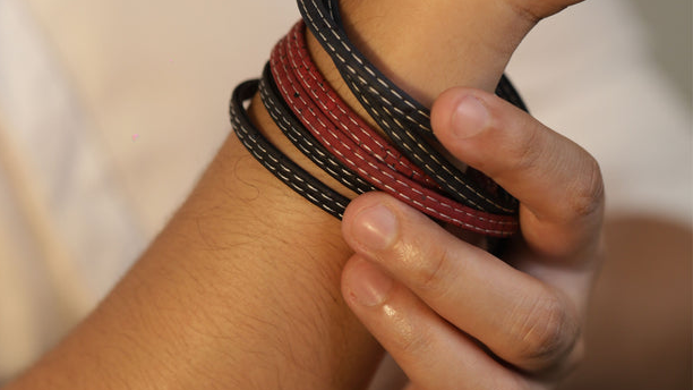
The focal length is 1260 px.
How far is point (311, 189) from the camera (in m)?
0.269
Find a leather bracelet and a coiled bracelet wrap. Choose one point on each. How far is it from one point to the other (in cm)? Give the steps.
Leather bracelet: pixel (356, 141), depth ≈ 26.4 cm
Coiled bracelet wrap: pixel (354, 135), depth ≈ 26.4 cm
Gap in the image plane ≈ 0.1 cm
Depth gap = 26.4 - 26.4 = 0.0 cm
Straight-line distance = sqrt(gap in the image plane^2 + depth gap^2) = sqrt(0.1^2 + 0.0^2) = 0.1 cm
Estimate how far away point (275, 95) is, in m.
0.274
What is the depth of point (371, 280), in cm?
26.7
